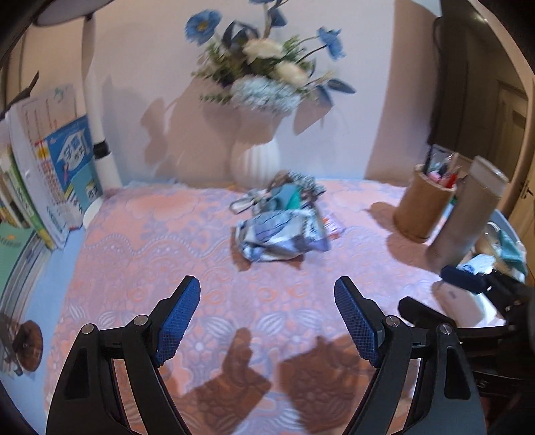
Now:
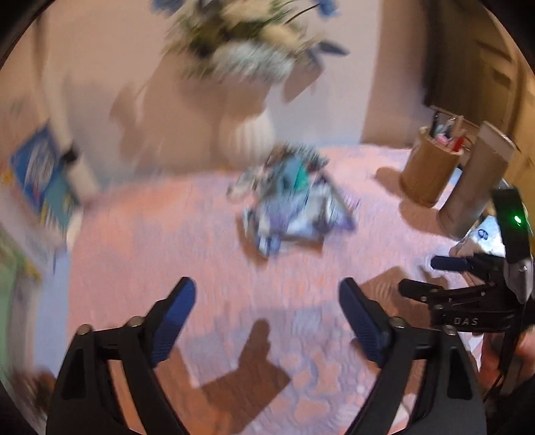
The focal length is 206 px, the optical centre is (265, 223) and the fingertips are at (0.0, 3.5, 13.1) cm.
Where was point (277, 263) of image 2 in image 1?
[257, 270]
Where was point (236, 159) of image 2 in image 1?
[243, 179]
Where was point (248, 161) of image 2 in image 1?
[253, 182]
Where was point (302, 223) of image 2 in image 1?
[283, 237]
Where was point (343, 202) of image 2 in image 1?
[326, 226]
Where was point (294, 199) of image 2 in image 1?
[280, 216]
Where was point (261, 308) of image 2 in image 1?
[236, 306]
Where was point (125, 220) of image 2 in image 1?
[138, 214]
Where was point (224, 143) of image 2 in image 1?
[234, 164]
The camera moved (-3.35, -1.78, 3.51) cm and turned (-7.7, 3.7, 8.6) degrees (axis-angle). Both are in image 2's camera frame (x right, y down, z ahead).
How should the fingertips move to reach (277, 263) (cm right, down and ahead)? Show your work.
In image 1: (257, 270)
Lens distortion: small
With the camera's turn undone = (257, 270) rotated by (7.7, -3.7, -8.6) degrees = (249, 243)
Shift in x = 249 - 277 = -28 px
Pixels from centre = 249 - 265 = -16 px
Depth = (focal length * move right - pixels from centre * move ahead) / shift = (206 * (-3.35) - (-16) * 3.51) / (-28) = (-690.1 - (-56.16)) / (-28) = -633.94 / (-28) = 22.6 cm
Right of the camera = (x - centre x) * depth / focal length = (277 - 265) * 22.6 / 206 = 1.3 cm
Down from the camera = (y - centre y) * depth / focal length = (263 - 223) * 22.6 / 206 = 4.4 cm
Offset = (right, down, depth) - fingertips = (1.3, 4.4, 22.6) - (0.0, 3.5, 13.1) = (1.3, 0.9, 9.5) cm
Between the fingers? no
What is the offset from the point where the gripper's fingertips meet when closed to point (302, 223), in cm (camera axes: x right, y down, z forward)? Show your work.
In image 1: (283, 237)
Lens distortion: small
With the camera's turn undone = (283, 237) rotated by (7.7, -3.7, -8.6) degrees = (269, 208)
Shift in x = 269 - 302 = -33 px
Pixels from centre = 269 - 265 = 4 px
Depth = (focal length * move right - pixels from centre * move ahead) / shift = (206 * (-3.35) - 4 * 3.51) / (-33) = (-690.1 - 14.04) / (-33) = -704.14 / (-33) = 21.3 cm
Right of the camera = (x - centre x) * depth / focal length = (302 - 265) * 21.3 / 206 = 3.8 cm
Down from the camera = (y - centre y) * depth / focal length = (223 - 223) * 21.3 / 206 = 0.0 cm
Offset = (right, down, depth) - fingertips = (3.8, 0.0, 21.3) - (0.0, 3.5, 13.1) = (3.8, -3.5, 8.2) cm
Between the fingers? no
